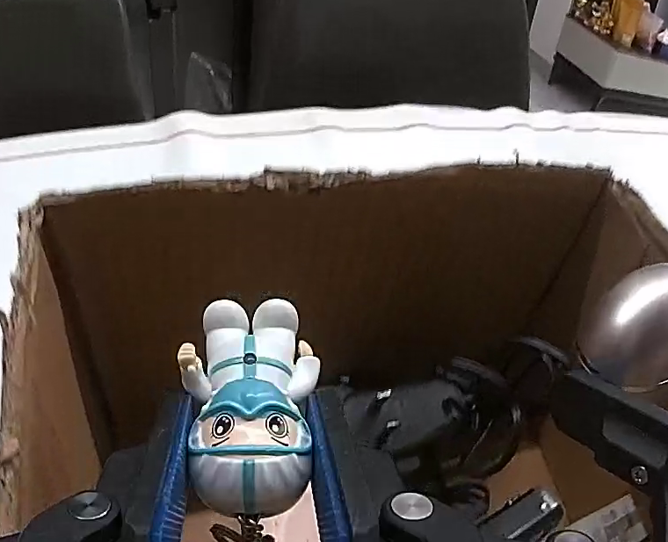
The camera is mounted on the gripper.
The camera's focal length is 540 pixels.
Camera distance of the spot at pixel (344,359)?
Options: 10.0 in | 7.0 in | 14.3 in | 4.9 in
10.0 in
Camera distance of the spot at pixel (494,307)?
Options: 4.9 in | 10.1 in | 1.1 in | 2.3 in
10.1 in
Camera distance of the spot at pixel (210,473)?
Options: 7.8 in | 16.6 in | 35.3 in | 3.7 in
3.7 in
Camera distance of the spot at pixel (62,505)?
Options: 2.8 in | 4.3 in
2.8 in
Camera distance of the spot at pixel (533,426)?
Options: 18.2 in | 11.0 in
11.0 in
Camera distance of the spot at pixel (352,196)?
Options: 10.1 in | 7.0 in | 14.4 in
7.0 in
